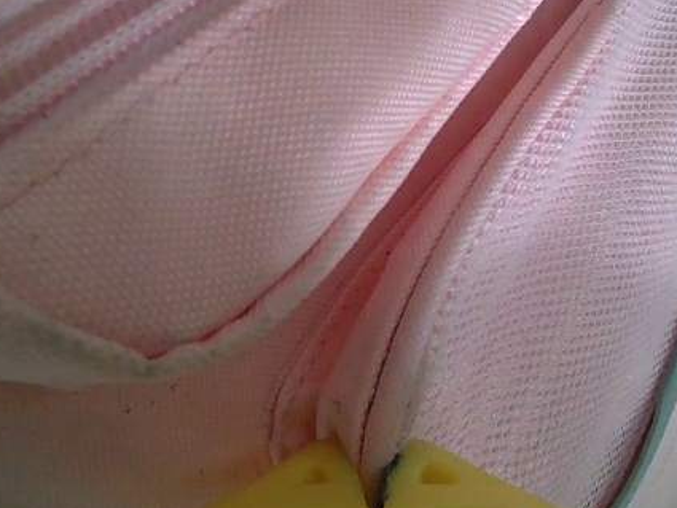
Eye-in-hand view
(1) Distance of the point at column 429, row 301 from the lens?
Solution: ~8.9 centimeters
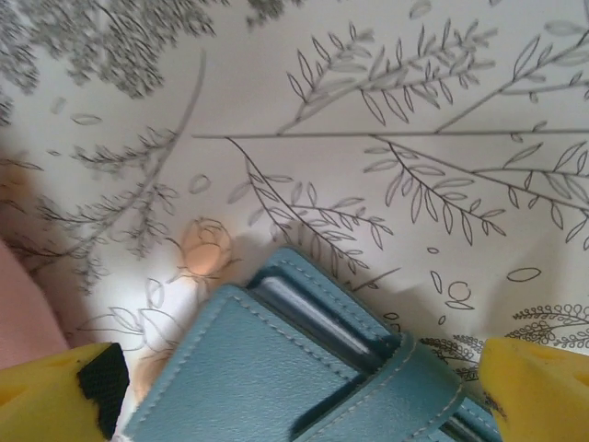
(2) Distance of the point at column 83, row 187 from the lens?
Solution: ~11.1 centimeters
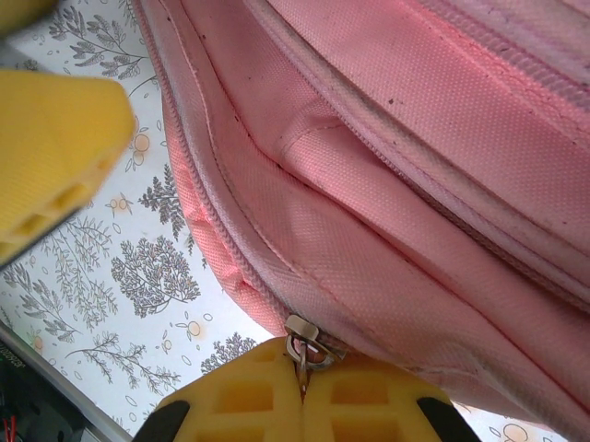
(3) Distance of the point at column 256, row 278 from the lens?
Solution: ~9.6 centimeters
